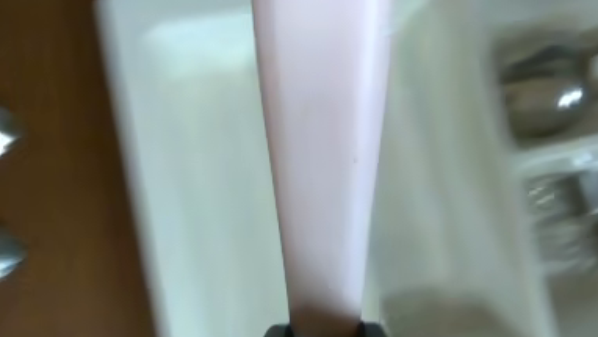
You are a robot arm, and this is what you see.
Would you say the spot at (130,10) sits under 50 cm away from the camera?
yes

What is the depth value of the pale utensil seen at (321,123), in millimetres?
The pale utensil seen at (321,123) sits about 80 mm away.

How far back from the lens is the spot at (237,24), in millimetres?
The spot at (237,24) sits about 256 mm away.

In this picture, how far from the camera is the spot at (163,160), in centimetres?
The spot at (163,160) sits about 24.2 cm away.

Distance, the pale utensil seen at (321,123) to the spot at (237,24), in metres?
Best guess: 0.191 m.

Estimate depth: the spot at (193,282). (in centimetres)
23.6 cm, roughly.

